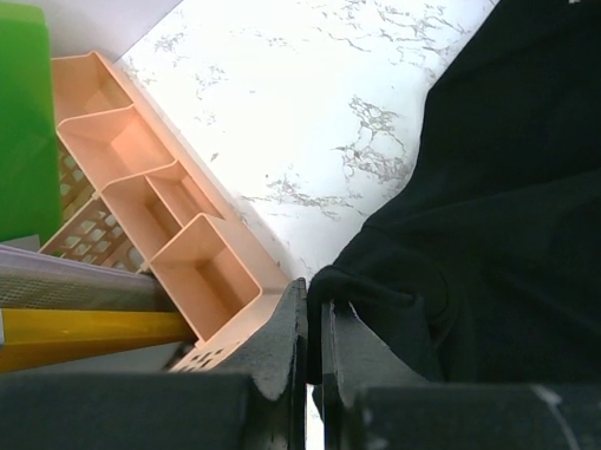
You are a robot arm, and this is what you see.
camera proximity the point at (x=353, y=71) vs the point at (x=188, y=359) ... The point at (x=188, y=359)
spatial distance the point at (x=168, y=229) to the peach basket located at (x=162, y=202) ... 2.7 cm
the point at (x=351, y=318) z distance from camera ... 10.7 cm
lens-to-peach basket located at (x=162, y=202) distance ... 43.7 cm
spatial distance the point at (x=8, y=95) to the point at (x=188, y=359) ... 25.9 cm
